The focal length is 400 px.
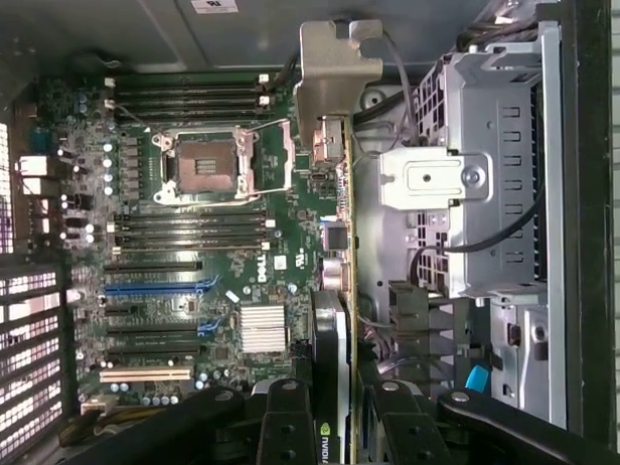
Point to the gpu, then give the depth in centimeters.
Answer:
(331, 336), 13.4 centimeters

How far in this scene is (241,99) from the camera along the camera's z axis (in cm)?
38.4

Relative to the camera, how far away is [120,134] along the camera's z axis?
1.255ft

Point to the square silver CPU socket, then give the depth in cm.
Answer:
[200,169], 38.3 cm

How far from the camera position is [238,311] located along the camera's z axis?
385mm

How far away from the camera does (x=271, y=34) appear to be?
0.320m

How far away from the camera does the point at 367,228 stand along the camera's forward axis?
400 millimetres

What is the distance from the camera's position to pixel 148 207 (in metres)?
0.383

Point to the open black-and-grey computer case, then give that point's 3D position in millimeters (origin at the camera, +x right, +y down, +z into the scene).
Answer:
[594, 193], at (176, -24, 243)

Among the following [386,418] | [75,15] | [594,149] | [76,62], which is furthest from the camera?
[76,62]

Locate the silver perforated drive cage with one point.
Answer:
(494, 175)

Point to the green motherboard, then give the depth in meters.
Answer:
(190, 245), 0.383 meters

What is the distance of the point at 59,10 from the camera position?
281 millimetres

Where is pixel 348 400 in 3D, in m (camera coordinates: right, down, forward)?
(0.013, 0.056, 0.130)

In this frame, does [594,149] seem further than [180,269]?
No

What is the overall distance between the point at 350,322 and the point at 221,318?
0.891ft

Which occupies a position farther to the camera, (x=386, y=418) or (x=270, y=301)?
(x=270, y=301)

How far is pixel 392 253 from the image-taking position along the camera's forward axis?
403mm

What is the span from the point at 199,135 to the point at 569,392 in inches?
14.17

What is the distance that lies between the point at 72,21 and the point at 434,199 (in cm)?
30.4

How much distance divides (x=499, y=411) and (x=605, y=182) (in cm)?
21.7

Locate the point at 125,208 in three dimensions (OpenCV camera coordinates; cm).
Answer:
(-17.9, -2.3, 38.3)
